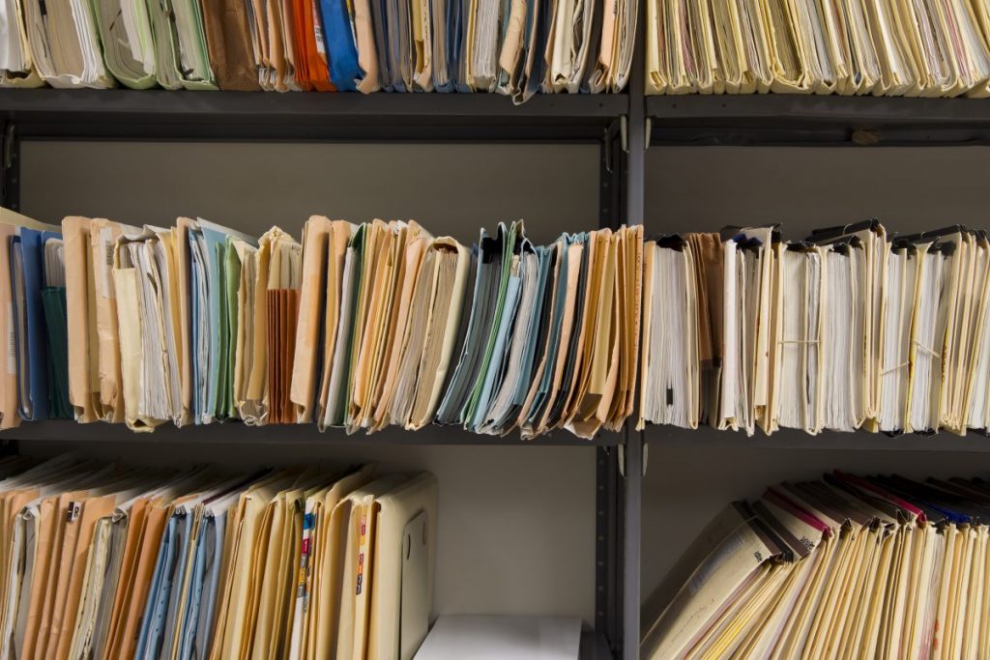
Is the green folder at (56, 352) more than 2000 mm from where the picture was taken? No
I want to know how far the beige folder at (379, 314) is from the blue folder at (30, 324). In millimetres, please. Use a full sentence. Measured point to point, the beige folder at (379, 314) and the blue folder at (30, 324) are 427 mm apart.
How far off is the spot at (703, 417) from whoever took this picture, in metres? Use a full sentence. In camera coordinates, the spot at (703, 417) has a depth of 1.043 m.
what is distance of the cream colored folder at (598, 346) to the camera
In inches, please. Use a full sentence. The cream colored folder at (598, 346) lies at roughly 38.5 in from the camera.
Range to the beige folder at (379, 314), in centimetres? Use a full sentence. Relative to the camera, the beige folder at (379, 314) sits at a depth of 99.3 cm.
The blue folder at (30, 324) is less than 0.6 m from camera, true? No
